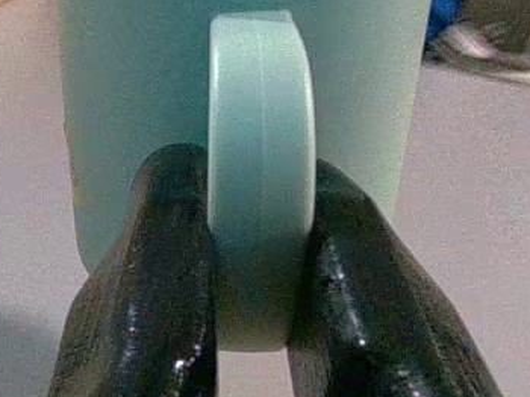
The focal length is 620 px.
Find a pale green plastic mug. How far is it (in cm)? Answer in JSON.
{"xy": [244, 81], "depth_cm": 7.5}
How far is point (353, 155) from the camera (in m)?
0.113
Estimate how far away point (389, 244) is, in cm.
7.2
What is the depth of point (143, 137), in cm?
11.0
